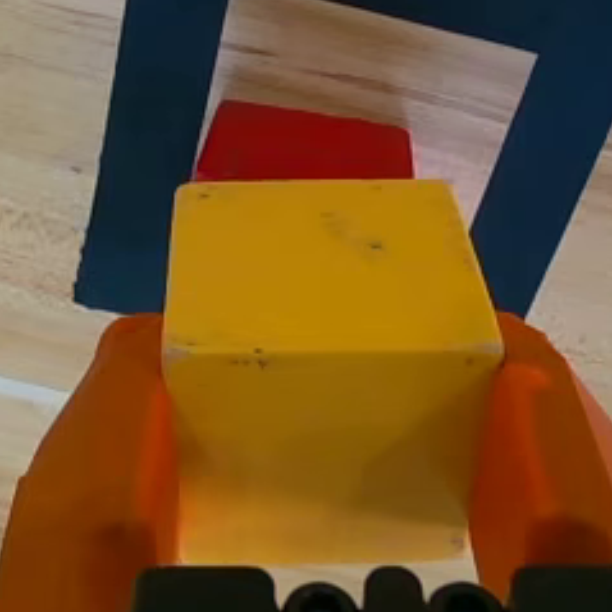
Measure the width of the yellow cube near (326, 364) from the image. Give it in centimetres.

around 3.9 centimetres

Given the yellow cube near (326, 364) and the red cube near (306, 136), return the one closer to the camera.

the yellow cube

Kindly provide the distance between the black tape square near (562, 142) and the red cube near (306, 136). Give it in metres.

around 0.055 metres

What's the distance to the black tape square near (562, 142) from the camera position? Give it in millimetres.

around 209 millimetres

